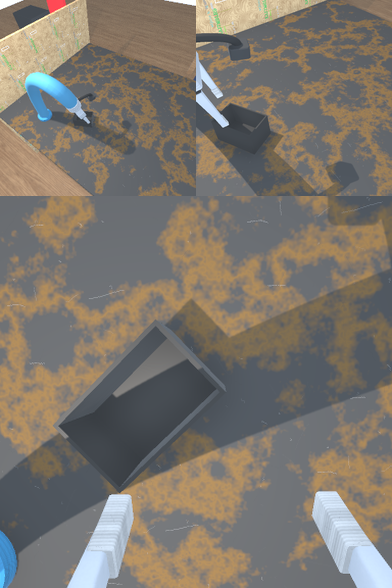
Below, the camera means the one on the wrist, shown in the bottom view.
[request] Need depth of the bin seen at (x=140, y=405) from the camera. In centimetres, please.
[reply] 27.7
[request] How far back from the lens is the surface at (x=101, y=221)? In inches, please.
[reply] 10.5
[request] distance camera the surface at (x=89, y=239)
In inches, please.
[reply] 10.6
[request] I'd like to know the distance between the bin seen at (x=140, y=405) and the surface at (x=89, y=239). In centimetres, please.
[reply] 16.5
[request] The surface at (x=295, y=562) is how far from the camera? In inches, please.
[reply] 11.1
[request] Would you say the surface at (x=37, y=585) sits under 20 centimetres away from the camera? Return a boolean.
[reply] false
